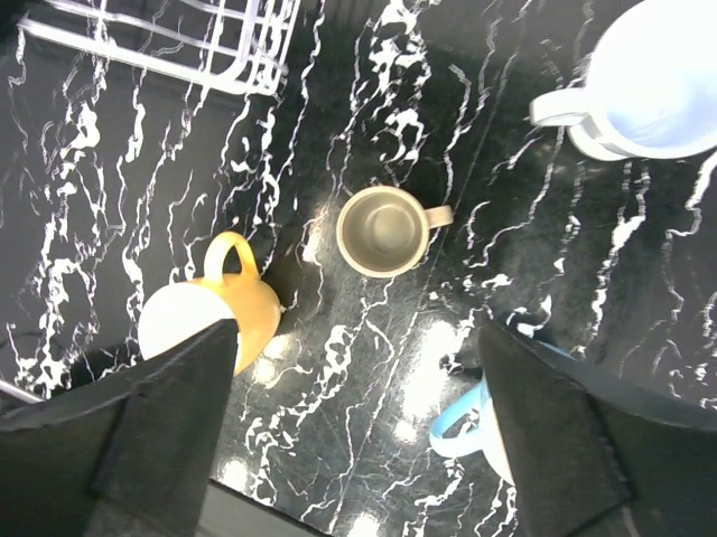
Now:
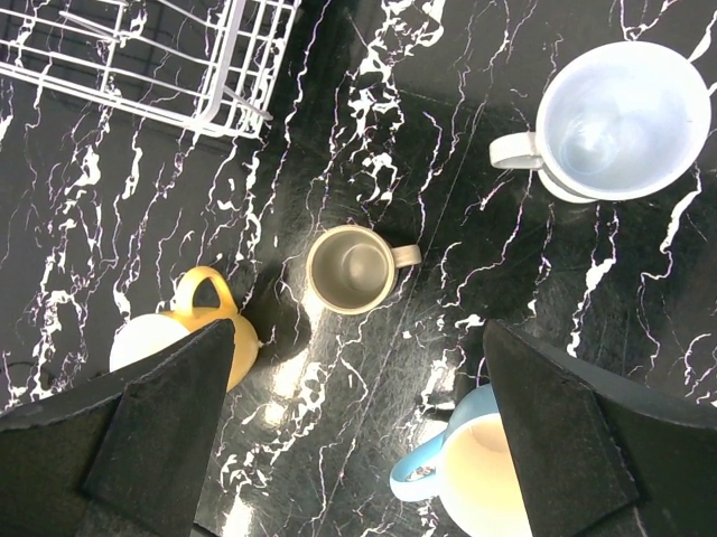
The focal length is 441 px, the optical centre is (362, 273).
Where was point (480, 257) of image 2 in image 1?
[508, 217]
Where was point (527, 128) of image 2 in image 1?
[559, 82]
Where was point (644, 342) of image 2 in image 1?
[668, 298]
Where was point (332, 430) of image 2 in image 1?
[358, 391]
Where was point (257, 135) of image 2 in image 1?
[273, 92]
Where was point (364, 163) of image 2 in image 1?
[388, 121]
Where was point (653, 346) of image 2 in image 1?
[677, 301]
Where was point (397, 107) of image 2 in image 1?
[422, 61]
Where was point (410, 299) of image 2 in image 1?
[437, 260]
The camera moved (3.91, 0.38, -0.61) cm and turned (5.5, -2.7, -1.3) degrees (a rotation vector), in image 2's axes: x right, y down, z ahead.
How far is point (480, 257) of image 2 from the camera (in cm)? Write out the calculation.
Same point in image 1: (508, 217)
Lens distortion: small
With the camera's turn undone = (508, 217) rotated by (-5.5, 2.7, 1.3) degrees = (531, 263)
Disparity in x = 531 − 480 = 51 px
Pixels from centre = 531 − 362 = 169 px
Depth = (focal length × move right − pixels from centre × move ahead) ÷ disparity = (441 × 3.91 − 169 × (-0.61)) ÷ 51 = (1724.31 − (-103.09)) ÷ 51 = 1827.4 ÷ 51 = 35.8 cm
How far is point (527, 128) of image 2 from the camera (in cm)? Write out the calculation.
Same point in image 1: (559, 82)
Lens distortion: small
With the camera's turn undone = (559, 82) rotated by (-5.5, 2.7, 1.3) degrees = (581, 131)
Disparity in x = 581 − 527 = 54 px
Pixels from centre = 581 − 362 = 219 px
Depth = (focal length × move right − pixels from centre × move ahead) ÷ disparity = (441 × 3.91 − 219 × (-0.61)) ÷ 54 = (1724.31 − (-133.59)) ÷ 54 = 1857.9 ÷ 54 = 34.4 cm
